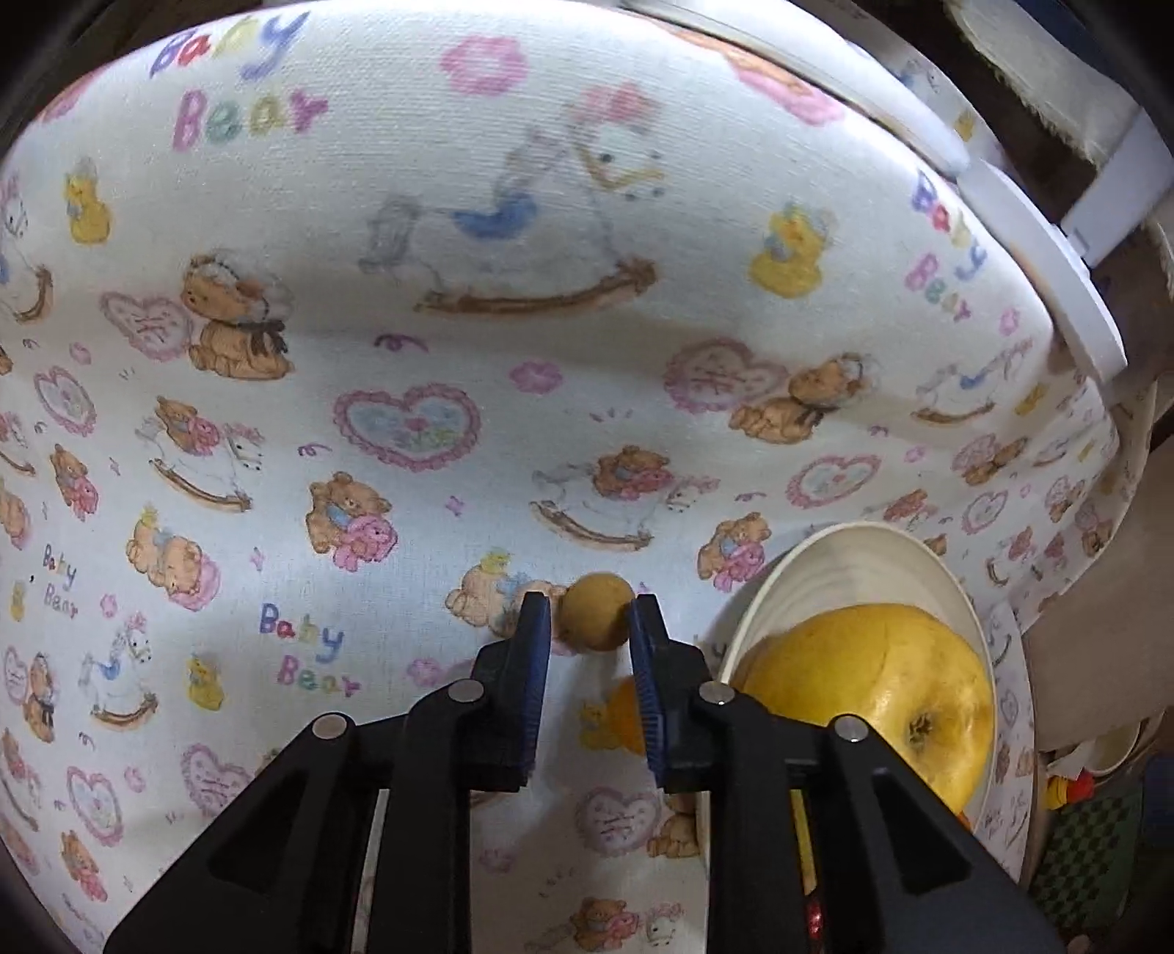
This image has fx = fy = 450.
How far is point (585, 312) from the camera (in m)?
0.075
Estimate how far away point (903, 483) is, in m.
0.143
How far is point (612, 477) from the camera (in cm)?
12.5
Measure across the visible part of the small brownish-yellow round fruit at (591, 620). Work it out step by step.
True size ≈ 2.4 cm
Opposite edges: (587, 651), (600, 572)
Size in the image = √((600 − 587)² + (651 − 572)²) = 80 px
